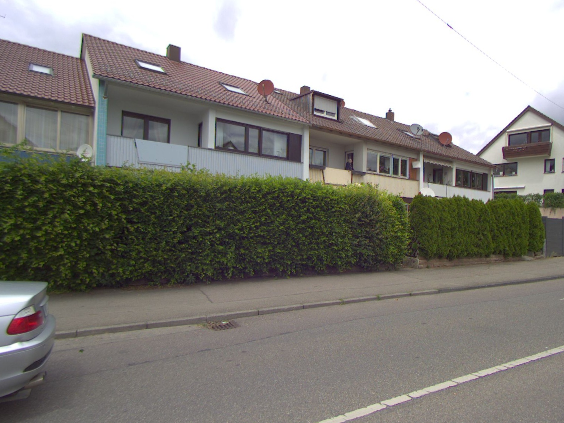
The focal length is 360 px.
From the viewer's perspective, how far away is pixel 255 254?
31.6 feet

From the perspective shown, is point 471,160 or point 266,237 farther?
point 471,160

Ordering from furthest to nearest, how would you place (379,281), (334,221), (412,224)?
(412,224), (334,221), (379,281)

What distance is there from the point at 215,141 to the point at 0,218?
390 inches

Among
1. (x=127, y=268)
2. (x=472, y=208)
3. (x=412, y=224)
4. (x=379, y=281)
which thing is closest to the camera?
(x=127, y=268)

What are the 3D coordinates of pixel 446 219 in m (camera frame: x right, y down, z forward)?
(6.11, 0.30, 13.31)

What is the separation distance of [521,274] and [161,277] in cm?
1062

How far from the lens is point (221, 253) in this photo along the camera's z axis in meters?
9.33

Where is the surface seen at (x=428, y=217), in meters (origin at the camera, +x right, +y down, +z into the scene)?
(5.23, 0.21, 12.81)

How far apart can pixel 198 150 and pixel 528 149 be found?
106ft

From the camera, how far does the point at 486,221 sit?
14.7m

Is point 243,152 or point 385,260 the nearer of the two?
point 385,260

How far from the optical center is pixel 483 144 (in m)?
37.2

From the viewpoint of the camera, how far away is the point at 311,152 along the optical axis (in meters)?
20.5

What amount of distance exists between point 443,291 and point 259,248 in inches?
187

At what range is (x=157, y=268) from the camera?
9049 millimetres

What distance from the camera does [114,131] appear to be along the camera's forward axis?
13438mm

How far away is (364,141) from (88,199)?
51.7 feet

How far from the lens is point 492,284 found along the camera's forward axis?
31.2 feet

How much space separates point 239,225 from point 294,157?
9028 mm

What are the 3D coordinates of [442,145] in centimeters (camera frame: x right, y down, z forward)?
(1188, -472, 2666)

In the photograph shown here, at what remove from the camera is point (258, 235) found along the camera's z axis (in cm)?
982

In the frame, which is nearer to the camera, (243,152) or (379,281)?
(379,281)
